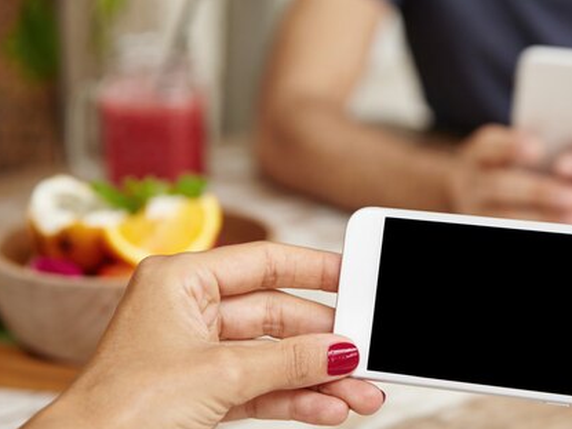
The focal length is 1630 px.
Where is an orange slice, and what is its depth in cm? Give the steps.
Position in the image: (167, 228)
Edges: (106, 244), (221, 213)
Apparent size = √((221 − 106)² + (244 − 213)²) = 119 px
Real size ≈ 6.8 cm
Depth = focal length × real size / apparent size = 1630 × 6.8 / 119 = 93.1 cm
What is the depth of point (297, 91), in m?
1.29
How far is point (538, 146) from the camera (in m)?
1.08
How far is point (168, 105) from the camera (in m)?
1.23
